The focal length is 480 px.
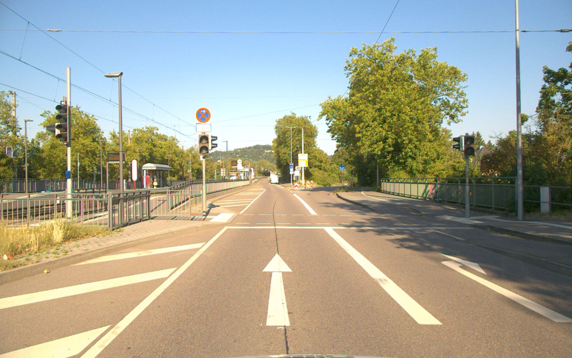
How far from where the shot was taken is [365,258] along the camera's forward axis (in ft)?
30.7

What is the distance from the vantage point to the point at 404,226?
52.5 feet

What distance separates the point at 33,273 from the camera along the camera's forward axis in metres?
7.48

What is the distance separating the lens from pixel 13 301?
235 inches

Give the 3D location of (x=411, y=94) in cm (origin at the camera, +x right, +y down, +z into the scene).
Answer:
(1105, -709, 4387)

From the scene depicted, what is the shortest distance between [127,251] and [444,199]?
2091 cm

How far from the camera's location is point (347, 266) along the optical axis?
8640 mm

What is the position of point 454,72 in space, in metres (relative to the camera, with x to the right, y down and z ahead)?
(15.35, -9.21, 45.13)

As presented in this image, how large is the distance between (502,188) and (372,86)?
2985 cm

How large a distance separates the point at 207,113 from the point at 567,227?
12.7 m

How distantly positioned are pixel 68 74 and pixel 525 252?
13.2m

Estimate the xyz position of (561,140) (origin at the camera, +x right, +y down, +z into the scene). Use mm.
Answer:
(11577, -1431, 20570)

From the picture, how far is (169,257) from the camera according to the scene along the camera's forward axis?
9413mm

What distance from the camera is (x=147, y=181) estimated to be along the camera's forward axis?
2396 inches

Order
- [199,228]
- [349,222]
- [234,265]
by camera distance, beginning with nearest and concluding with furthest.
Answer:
[234,265], [199,228], [349,222]

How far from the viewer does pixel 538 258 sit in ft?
29.6

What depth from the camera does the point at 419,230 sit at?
14844 millimetres

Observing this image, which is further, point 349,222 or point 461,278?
point 349,222

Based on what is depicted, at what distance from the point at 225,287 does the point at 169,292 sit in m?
0.80

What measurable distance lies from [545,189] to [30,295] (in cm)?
1636

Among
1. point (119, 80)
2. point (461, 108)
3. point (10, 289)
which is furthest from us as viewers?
point (461, 108)

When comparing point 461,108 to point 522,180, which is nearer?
point 522,180

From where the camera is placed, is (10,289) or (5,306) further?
(10,289)
